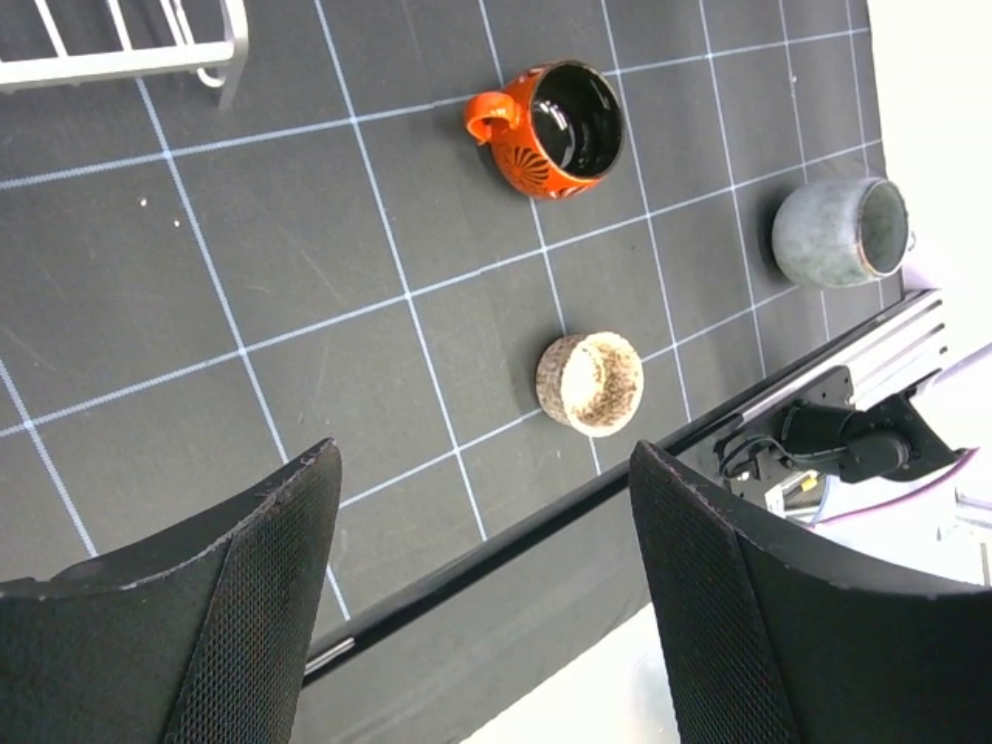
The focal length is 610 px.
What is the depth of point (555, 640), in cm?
46.5
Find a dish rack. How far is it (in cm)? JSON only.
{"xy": [188, 55], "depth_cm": 25.2}
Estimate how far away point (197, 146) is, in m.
0.318
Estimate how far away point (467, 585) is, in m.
0.423
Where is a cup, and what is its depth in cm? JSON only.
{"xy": [552, 124], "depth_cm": 40.2}
